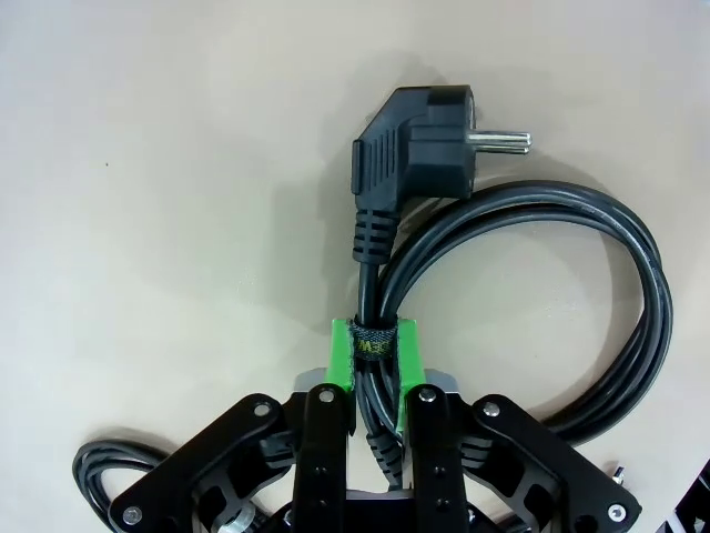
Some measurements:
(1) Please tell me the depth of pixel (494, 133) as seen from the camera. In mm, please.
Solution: 117 mm
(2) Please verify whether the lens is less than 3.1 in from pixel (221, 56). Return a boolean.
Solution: False
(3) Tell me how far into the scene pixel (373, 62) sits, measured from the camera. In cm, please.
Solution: 12.3 cm
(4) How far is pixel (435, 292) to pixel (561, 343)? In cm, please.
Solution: 6.8 cm
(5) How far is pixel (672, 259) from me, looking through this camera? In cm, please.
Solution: 14.9 cm
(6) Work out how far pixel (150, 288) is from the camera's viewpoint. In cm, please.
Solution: 15.8 cm
